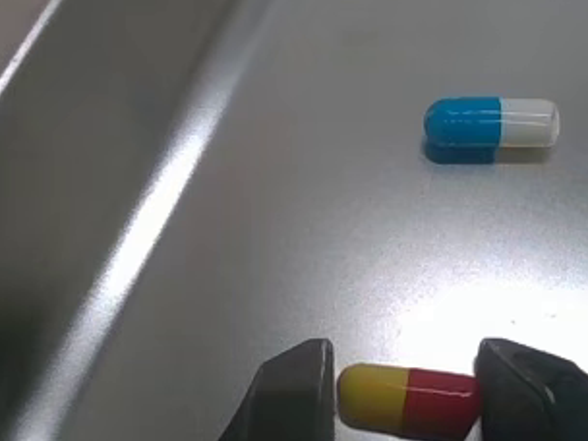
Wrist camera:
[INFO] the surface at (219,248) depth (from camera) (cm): 11.5
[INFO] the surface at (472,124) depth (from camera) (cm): 11.4
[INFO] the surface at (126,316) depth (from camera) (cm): 11.2
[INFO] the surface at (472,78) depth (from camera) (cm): 12.5
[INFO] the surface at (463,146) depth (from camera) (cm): 11.7
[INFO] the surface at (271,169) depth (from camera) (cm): 12.1
